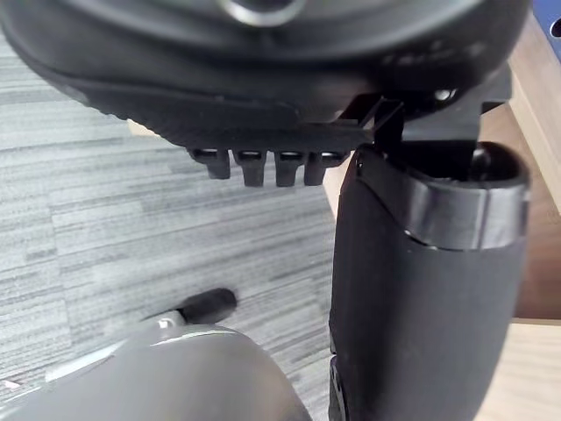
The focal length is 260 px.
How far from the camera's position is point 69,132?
0.56m

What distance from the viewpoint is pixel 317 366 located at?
1.963 feet

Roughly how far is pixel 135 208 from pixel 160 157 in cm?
13.1

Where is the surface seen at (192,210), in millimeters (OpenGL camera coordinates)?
(-226, 31, -597)

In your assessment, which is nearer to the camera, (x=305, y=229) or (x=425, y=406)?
(x=425, y=406)

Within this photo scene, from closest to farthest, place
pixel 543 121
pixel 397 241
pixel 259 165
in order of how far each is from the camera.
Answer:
1. pixel 397 241
2. pixel 259 165
3. pixel 543 121

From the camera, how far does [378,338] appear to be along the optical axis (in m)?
0.05

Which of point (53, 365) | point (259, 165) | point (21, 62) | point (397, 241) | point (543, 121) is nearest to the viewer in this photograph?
point (397, 241)

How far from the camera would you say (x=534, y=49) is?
326 mm

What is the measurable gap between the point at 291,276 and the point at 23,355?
20.18 inches

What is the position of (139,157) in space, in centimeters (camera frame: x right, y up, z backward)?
(-34.2, 15.1, -59.2)

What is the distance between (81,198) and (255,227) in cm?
36.0

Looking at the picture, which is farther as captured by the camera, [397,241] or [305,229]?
[305,229]

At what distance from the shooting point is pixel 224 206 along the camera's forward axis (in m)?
0.62

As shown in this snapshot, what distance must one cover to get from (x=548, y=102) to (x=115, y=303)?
29.10 inches

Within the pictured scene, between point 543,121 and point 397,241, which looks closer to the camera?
point 397,241

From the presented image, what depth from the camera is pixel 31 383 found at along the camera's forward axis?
44.4cm

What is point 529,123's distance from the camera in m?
0.29

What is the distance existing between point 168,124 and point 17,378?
647mm

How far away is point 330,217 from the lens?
27.77 inches

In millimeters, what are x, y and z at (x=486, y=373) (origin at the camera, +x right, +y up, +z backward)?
(31, -24, -42)

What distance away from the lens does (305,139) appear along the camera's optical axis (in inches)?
3.27

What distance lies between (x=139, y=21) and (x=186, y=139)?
0.05 metres
